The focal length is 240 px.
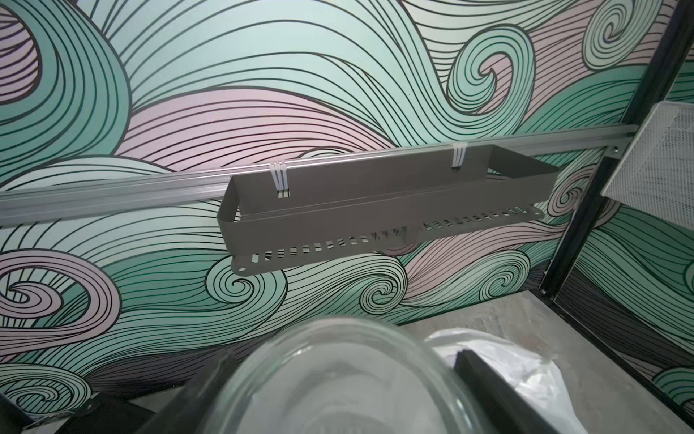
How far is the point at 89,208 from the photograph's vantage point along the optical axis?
1.053ft

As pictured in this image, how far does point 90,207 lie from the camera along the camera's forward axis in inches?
12.65

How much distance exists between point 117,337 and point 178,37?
47.5 cm

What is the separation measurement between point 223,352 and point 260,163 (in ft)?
1.29

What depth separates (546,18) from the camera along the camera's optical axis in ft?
1.17

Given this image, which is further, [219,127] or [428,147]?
[428,147]

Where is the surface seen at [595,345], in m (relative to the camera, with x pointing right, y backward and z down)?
(0.578, -0.553, 0.264)

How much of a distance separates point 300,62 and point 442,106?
0.22m

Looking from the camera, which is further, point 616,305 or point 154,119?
point 616,305

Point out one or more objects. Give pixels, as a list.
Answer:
- lidless clear jar (330, 394)

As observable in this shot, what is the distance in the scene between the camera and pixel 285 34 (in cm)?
29.6

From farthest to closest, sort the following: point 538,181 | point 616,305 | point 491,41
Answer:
1. point 616,305
2. point 491,41
3. point 538,181

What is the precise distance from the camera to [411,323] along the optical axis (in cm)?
61.1

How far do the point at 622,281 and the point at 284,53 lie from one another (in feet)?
2.56

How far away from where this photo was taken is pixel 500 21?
34.3 centimetres

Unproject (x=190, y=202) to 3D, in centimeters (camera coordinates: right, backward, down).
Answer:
(-22.6, -36.2, -2.6)

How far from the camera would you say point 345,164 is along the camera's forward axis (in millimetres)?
348

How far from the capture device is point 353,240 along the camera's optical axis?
0.26 meters
